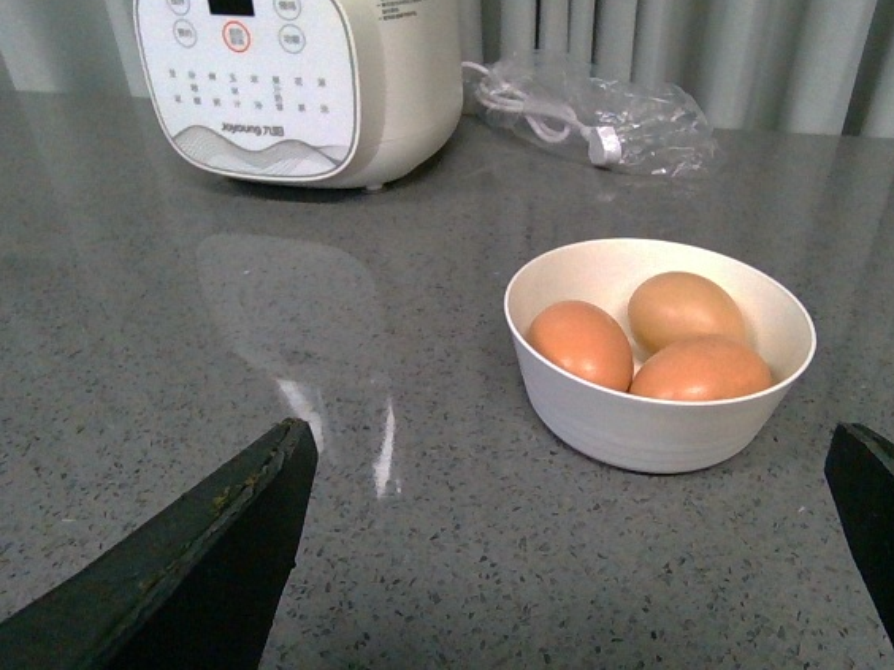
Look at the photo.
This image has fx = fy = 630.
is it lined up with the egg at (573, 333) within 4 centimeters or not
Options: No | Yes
No
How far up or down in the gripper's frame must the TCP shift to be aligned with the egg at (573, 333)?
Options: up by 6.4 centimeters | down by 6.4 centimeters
down by 6.4 centimeters
